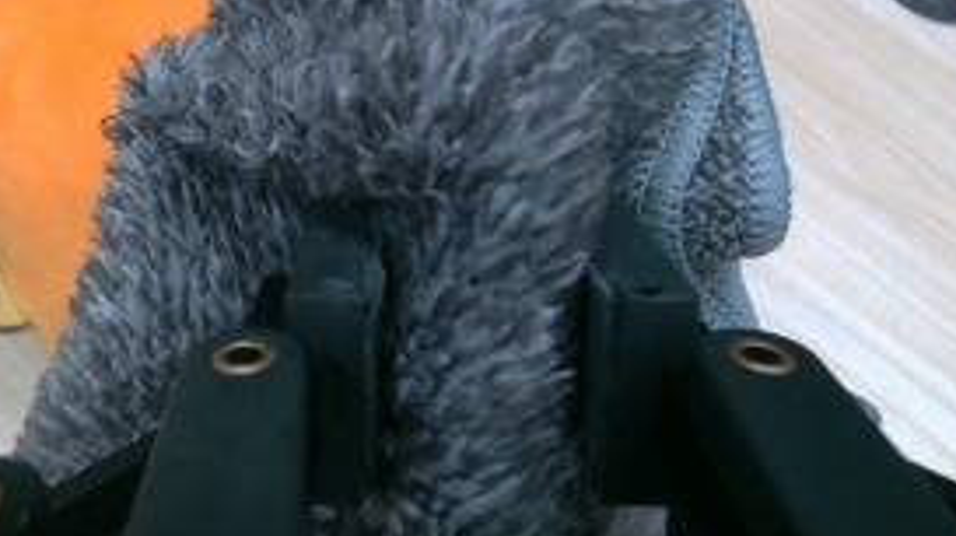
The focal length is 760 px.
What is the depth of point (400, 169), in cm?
8.4
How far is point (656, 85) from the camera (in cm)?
9.4
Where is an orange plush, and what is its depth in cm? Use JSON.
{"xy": [33, 50], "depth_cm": 13.3}
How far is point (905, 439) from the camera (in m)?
0.20
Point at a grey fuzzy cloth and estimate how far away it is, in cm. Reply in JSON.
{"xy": [470, 61], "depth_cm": 8.1}
